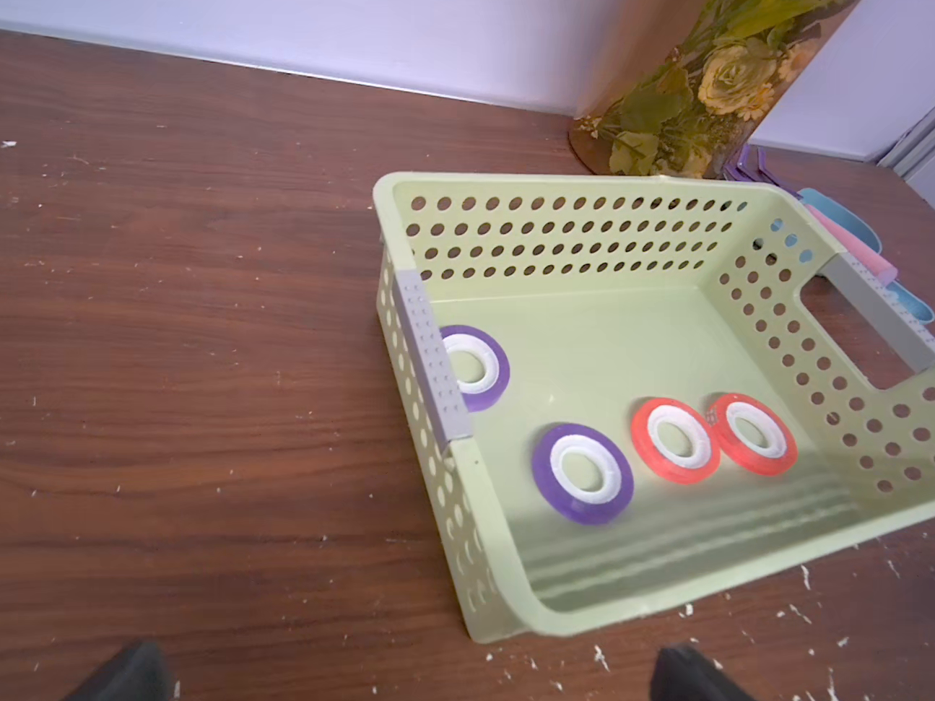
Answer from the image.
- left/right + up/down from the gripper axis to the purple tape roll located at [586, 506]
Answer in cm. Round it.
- The gripper should go 9 centimeters to the right and 8 centimeters down.
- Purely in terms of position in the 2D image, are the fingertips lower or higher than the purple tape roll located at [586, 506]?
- In the 2D image, the fingertips appear lower than the purple tape roll located at [586, 506].
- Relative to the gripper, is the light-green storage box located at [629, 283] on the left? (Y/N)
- N
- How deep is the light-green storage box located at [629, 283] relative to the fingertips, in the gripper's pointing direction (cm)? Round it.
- Something like 30 centimeters.
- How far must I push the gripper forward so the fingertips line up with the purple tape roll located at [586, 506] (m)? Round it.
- Still 0.14 meters.
